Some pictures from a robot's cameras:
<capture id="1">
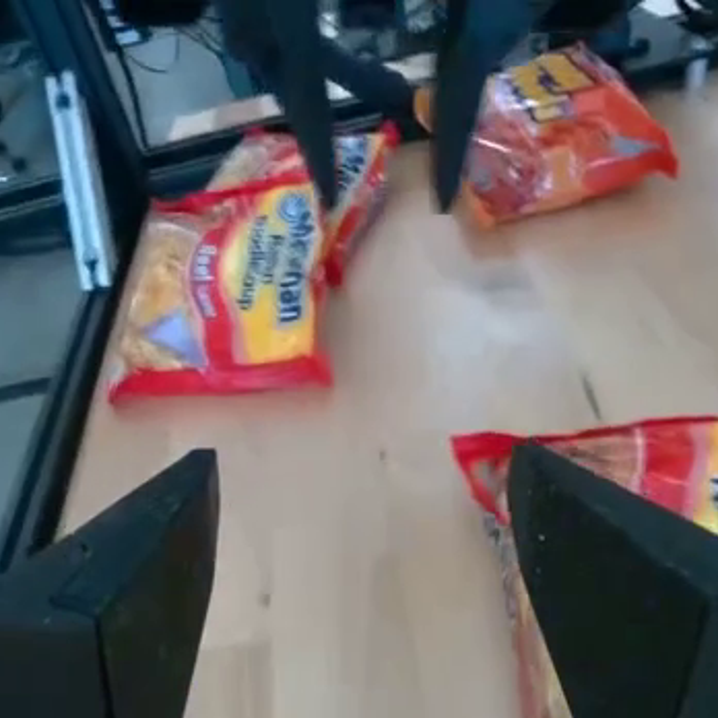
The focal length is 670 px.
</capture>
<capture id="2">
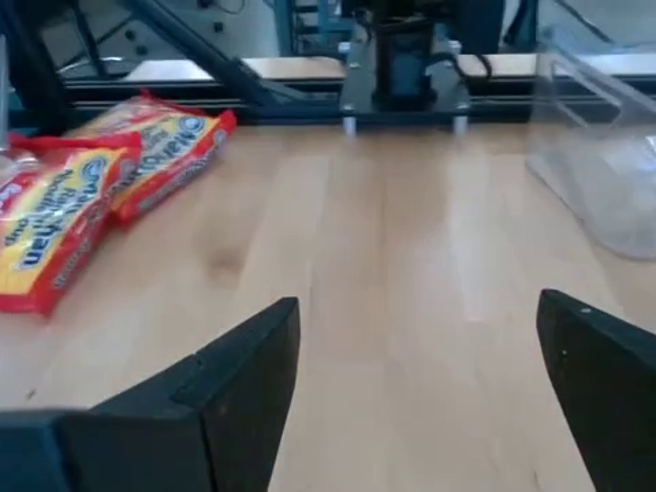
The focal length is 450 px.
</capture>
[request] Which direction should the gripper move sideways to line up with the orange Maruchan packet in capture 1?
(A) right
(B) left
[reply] (A) right
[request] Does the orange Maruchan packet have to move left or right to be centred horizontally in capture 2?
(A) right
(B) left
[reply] (A) right
